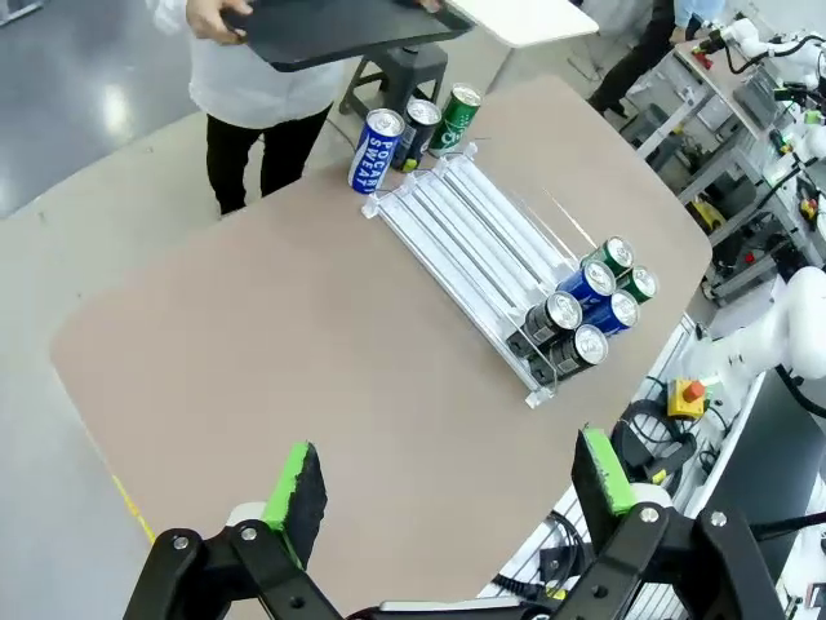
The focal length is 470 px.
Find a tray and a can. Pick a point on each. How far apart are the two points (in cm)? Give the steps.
Tray: pixel (323, 25), depth ≈ 57.0 cm
Can: pixel (382, 129), depth ≈ 58.0 cm
Difference in the image plane ≈ 19.1 cm
Depth difference = 58.0 − 57.0 = 1.0 cm
Distance = √(difference in the image plane² + depth difference²) = √(19.1² + 1.0²) = 19.1 cm
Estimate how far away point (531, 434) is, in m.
0.625
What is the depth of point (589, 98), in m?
2.515
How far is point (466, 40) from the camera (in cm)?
248.3
